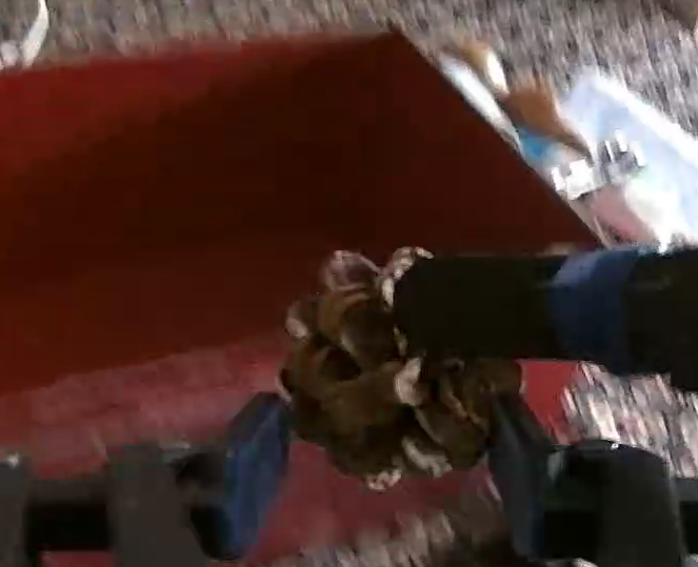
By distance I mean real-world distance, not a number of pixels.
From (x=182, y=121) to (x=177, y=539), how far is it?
31.8cm

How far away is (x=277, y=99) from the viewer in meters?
0.387

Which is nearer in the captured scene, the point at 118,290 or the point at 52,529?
the point at 52,529

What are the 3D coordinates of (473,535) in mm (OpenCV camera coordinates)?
(53, 111, 328)

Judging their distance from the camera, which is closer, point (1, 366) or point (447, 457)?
point (447, 457)

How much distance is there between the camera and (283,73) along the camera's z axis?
37.8cm

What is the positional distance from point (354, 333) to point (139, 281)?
0.283 metres

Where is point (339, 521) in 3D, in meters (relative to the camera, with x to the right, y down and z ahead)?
(-0.005, 0.097, 0.309)

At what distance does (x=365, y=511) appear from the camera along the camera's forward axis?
31.4cm

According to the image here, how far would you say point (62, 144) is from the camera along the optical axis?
0.356 metres

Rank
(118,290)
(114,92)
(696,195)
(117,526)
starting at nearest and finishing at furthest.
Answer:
(117,526) < (114,92) < (118,290) < (696,195)

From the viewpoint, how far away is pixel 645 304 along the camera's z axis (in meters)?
0.094

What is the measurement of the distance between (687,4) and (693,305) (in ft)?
2.587

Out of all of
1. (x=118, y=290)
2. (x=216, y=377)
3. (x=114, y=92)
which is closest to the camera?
(x=216, y=377)

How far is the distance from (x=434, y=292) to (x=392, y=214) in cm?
29.0

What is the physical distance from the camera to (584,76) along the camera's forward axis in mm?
531

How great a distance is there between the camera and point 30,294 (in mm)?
392

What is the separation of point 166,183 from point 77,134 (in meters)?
0.059

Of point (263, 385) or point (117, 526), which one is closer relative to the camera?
point (117, 526)

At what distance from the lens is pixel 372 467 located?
0.483 ft

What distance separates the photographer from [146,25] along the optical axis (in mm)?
607

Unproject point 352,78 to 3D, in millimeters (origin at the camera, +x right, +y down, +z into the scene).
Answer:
(1, -105, 395)

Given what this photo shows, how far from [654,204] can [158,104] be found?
0.318 metres
